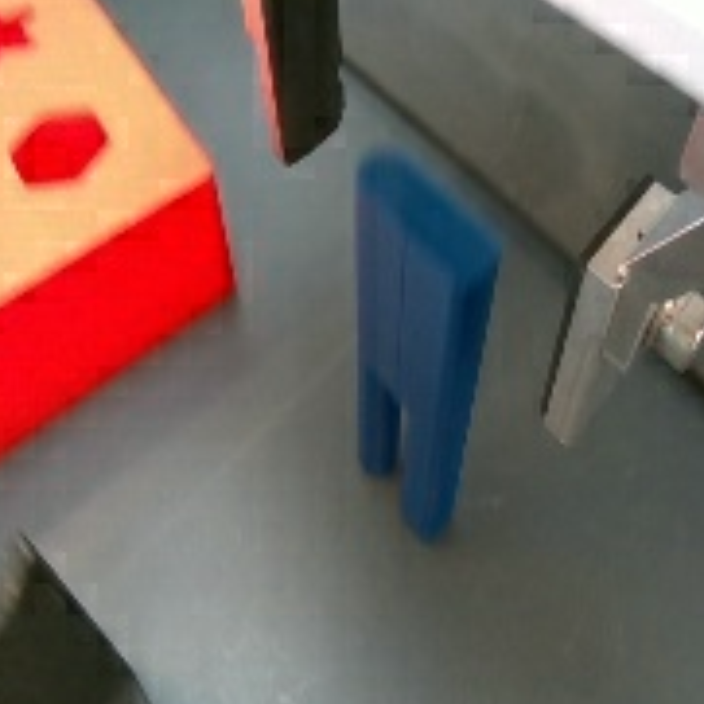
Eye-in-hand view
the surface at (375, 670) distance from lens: 19.1 cm.
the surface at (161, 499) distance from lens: 22.2 cm.
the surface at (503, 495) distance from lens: 21.8 cm.
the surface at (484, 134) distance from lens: 28.5 cm.
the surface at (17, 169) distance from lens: 23.2 cm.
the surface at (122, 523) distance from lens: 21.8 cm.
